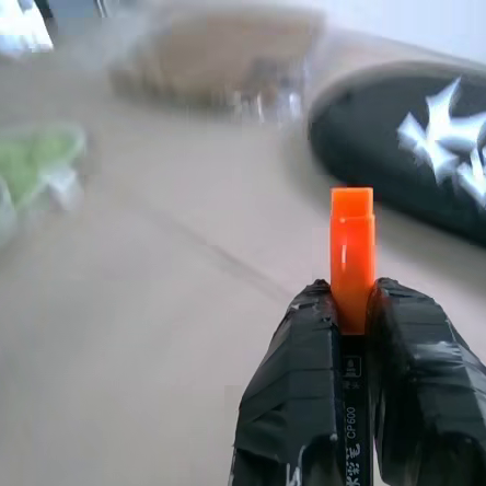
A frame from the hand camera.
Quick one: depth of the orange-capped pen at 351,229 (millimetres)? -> That's 91 millimetres.
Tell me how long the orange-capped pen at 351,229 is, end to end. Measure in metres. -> I'd guess 0.031 metres.
